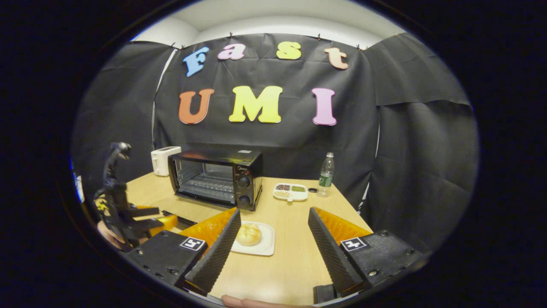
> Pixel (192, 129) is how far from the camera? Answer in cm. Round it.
90 cm
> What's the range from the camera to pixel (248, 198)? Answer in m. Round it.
0.45 m
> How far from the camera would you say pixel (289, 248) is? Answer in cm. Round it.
29 cm
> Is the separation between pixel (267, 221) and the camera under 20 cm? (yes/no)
no
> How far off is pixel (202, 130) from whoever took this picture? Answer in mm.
902 mm
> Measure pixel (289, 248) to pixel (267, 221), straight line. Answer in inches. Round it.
6 in
